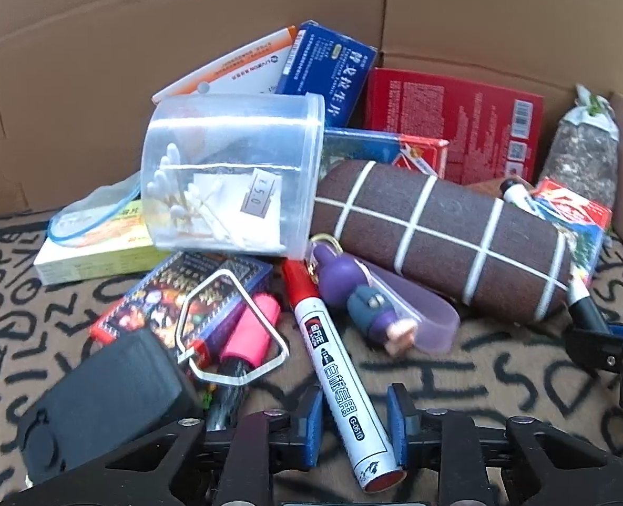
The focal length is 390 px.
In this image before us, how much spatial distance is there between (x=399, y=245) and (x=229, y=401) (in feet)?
0.385

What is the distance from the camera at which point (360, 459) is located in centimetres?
11.3

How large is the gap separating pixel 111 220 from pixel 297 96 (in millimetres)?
157

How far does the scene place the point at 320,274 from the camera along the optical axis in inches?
7.75

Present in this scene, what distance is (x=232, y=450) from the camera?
0.079 meters

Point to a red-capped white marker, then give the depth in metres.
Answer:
(337,372), 0.148 metres

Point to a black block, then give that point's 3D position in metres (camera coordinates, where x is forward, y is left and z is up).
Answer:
[111,398], at (0.130, 0.079, -0.053)

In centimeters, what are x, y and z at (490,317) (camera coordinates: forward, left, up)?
(20.1, -10.0, -3.4)

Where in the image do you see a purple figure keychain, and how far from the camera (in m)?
[369,303], 0.178 m

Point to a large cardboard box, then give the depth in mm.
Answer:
(495, 9), 246 mm

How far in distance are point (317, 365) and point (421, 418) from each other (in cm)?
6.5

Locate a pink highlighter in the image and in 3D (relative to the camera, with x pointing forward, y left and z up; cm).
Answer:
[248, 335], at (18.1, 3.0, -3.8)

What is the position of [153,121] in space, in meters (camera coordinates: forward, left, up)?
(0.173, 0.077, 0.065)

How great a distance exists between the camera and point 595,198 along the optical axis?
0.850ft

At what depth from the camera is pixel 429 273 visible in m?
0.200

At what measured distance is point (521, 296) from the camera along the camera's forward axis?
184 millimetres

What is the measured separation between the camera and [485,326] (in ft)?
0.642

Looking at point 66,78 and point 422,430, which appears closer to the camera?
point 422,430

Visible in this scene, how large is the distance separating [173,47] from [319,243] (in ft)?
0.634

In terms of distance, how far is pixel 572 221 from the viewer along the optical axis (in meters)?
0.237

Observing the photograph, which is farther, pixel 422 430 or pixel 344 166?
pixel 344 166

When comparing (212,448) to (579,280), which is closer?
(212,448)
